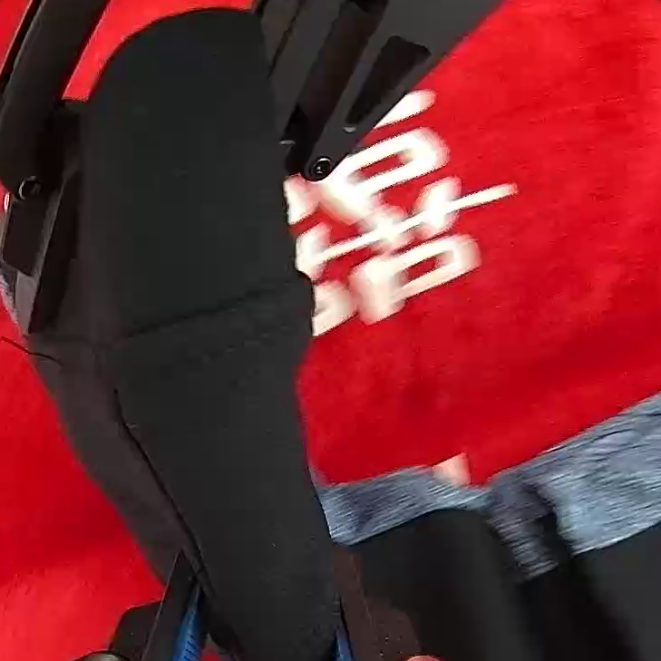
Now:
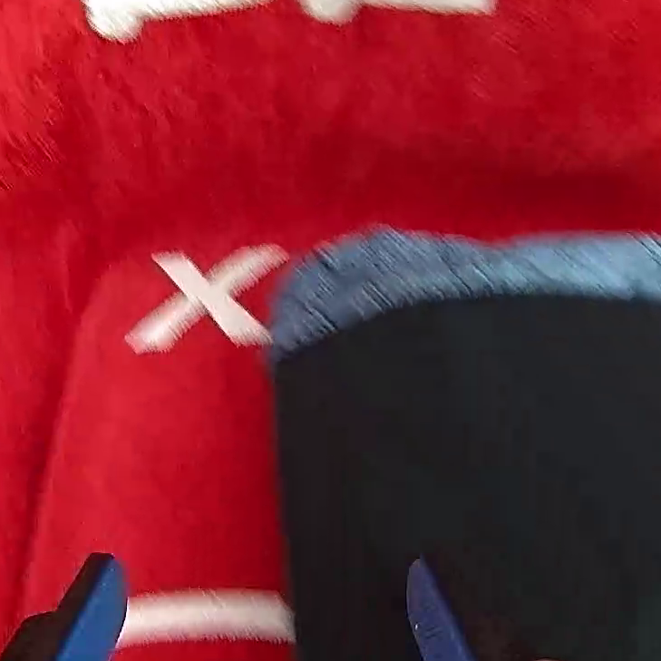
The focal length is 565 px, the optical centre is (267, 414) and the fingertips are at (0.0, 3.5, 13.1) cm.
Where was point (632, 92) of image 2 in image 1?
[578, 268]
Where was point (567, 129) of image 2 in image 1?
[547, 318]
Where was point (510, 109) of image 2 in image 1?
[509, 323]
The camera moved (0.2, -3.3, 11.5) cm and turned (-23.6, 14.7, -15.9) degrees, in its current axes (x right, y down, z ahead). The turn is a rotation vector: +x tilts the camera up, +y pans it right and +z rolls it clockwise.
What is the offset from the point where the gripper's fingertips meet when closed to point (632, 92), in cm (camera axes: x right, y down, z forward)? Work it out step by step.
Match in image 1: (578, 268)
Lens distortion: too large to triangulate
Estimated depth ≈ 15.2 cm
Right of the camera ≈ 13.7 cm
Down from the camera ≈ -12.1 cm
Offset = (right, down, depth) - fingertips = (13.7, -12.1, 15.2) - (0.0, 3.5, 13.1) = (13.7, -15.6, 2.1) cm
Between the fingers? no
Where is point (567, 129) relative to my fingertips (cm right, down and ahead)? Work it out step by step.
Match in image 1: (547, 318)
Lens distortion: too large to triangulate
Estimated depth ≈ 17.7 cm
Right of the camera ≈ 11.7 cm
Down from the camera ≈ -11.2 cm
Offset = (right, down, depth) - fingertips = (11.7, -11.2, 17.7) - (0.0, 3.5, 13.1) = (11.7, -14.7, 4.6) cm
Between the fingers? no
